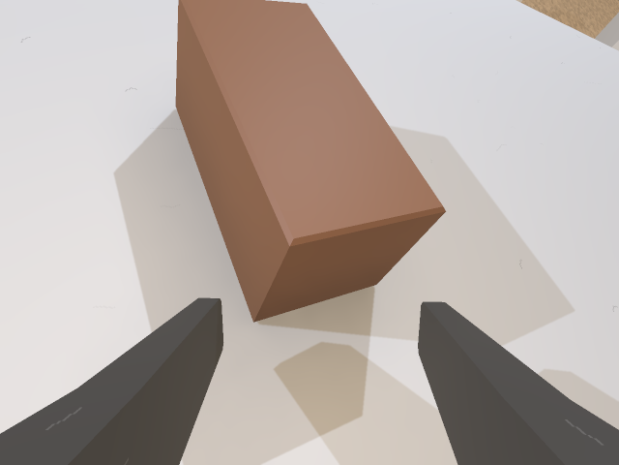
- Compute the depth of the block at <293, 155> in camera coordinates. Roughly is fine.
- I'd say 12 centimetres.
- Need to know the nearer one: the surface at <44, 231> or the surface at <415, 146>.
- The surface at <44, 231>.
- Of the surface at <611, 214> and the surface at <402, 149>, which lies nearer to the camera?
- The surface at <402, 149>.
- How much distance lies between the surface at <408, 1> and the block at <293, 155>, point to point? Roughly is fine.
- That's roughly 29 centimetres.
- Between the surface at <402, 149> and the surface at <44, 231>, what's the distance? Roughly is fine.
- I get 13 centimetres.
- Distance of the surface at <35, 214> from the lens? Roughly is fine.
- 14 centimetres or so.
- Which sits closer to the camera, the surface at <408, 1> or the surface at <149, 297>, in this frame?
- The surface at <149, 297>, by the look of it.
